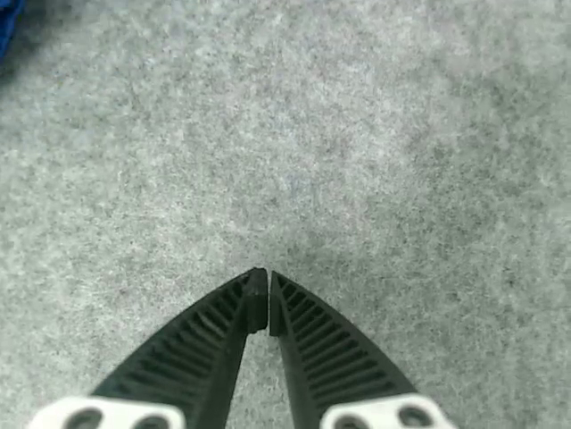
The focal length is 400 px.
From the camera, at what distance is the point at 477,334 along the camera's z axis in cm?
13.5

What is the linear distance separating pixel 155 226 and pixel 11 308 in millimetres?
55

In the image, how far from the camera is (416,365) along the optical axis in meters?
0.13

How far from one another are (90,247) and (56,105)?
0.171ft

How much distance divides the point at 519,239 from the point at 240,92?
0.360 feet

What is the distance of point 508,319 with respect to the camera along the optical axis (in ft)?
0.45

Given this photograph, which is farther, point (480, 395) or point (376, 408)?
point (480, 395)

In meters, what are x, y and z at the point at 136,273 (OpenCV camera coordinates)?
(-0.054, 0.020, 0.137)

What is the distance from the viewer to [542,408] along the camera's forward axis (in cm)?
13.3

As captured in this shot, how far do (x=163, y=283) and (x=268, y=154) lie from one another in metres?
0.06

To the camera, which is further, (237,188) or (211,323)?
(237,188)

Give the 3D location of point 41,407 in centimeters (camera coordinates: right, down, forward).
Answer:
(-8.4, 6.3, 13.2)

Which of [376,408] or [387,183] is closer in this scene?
[376,408]

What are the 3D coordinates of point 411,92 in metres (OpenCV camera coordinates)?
(0.042, -0.044, 0.144)

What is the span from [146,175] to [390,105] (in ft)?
0.29

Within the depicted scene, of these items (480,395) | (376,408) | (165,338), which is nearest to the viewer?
(376,408)

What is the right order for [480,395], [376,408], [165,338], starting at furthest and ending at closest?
[480,395], [165,338], [376,408]

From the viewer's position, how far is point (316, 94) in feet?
0.47

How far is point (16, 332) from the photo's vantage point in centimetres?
13.5

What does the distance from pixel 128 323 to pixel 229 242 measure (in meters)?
0.04

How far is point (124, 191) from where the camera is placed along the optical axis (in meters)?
0.14

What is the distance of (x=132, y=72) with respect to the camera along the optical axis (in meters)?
0.14

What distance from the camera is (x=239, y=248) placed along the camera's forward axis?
0.453 ft
